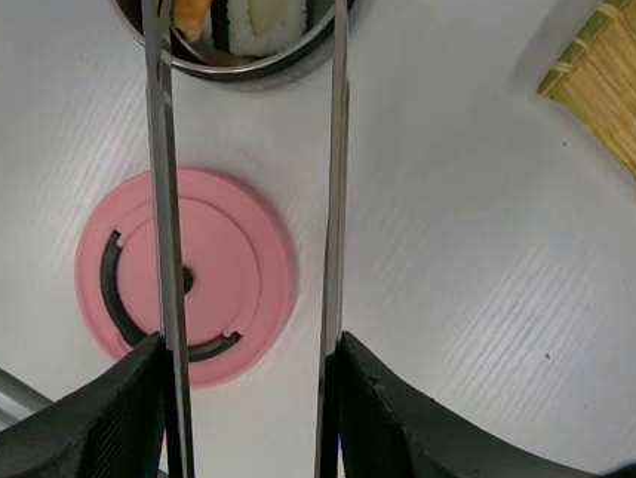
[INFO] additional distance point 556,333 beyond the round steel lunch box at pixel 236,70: 63 mm
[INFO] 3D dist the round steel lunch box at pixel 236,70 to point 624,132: 176 mm
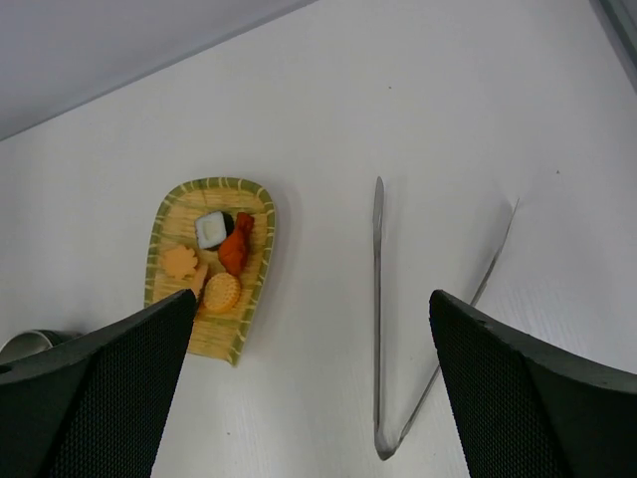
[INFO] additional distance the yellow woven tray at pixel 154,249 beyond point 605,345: 145 mm
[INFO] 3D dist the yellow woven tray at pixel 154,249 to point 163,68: 307 mm
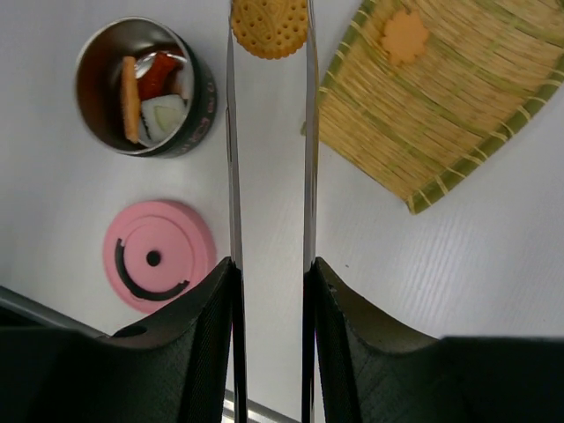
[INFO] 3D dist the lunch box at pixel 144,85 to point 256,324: 266 mm
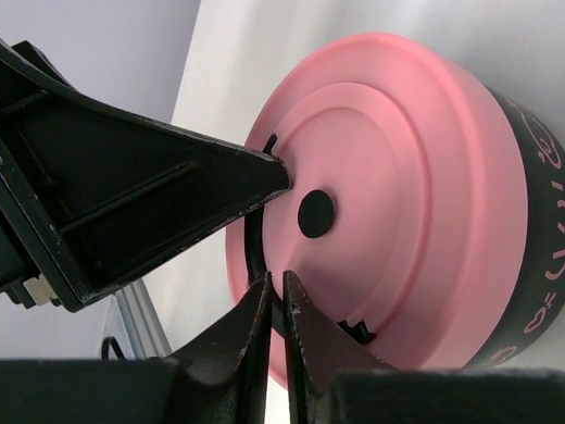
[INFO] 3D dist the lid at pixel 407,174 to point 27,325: 663 mm
